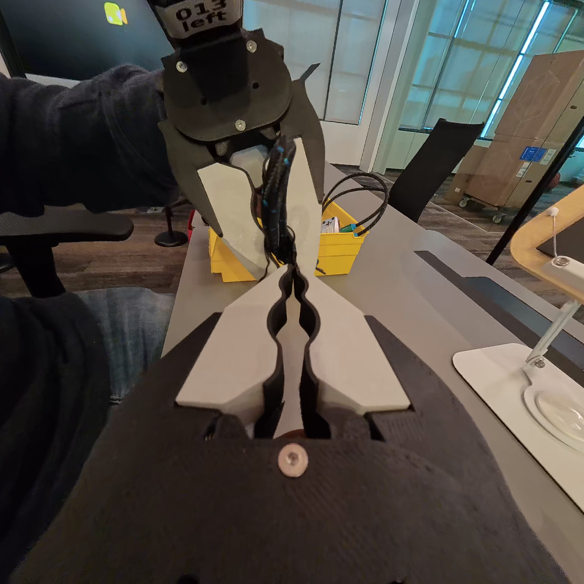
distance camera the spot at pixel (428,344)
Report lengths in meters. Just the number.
0.392
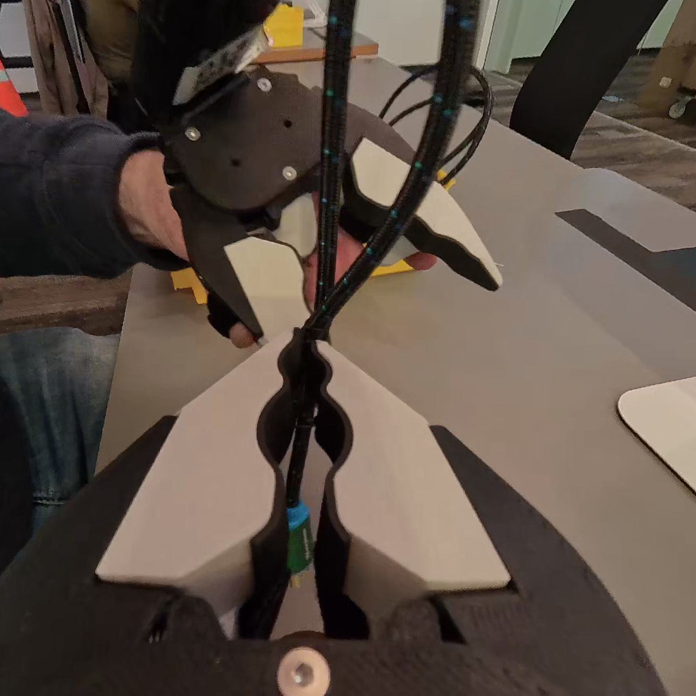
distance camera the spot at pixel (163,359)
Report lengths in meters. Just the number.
0.389
